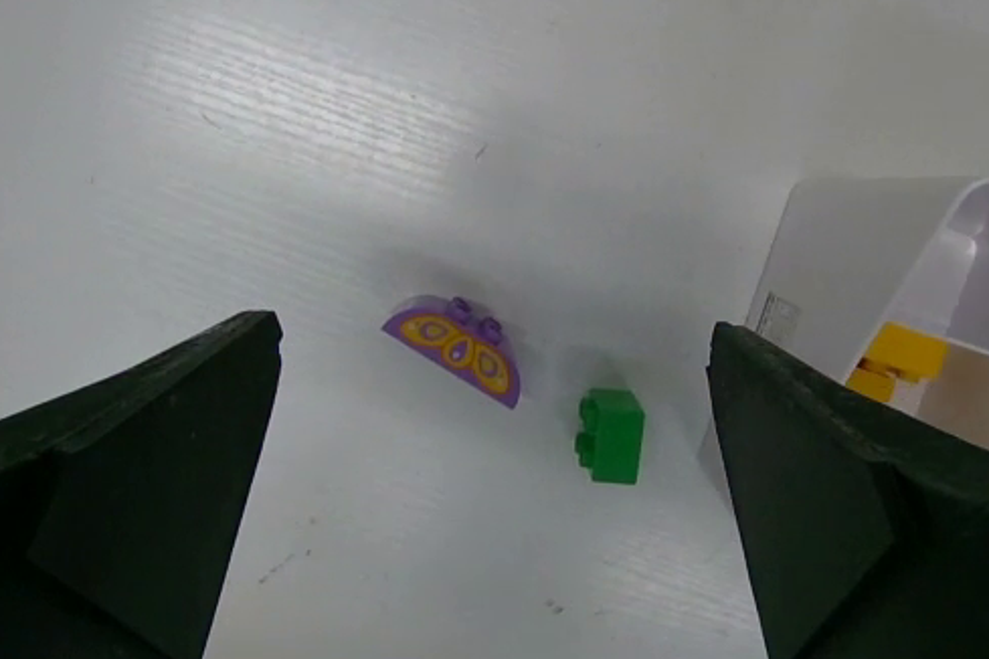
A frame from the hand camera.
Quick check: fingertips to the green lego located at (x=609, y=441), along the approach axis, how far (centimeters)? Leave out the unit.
6.5
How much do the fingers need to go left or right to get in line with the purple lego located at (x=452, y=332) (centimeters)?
2.3 left
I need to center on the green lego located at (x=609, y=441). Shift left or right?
right
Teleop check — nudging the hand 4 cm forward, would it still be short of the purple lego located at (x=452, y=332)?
yes
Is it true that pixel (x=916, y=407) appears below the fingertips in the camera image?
yes
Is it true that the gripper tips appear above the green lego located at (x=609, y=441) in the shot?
yes
